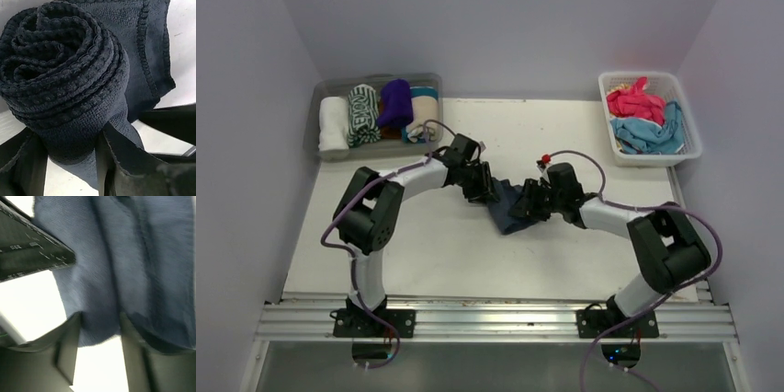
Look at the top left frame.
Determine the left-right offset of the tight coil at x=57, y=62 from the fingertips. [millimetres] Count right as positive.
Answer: -4
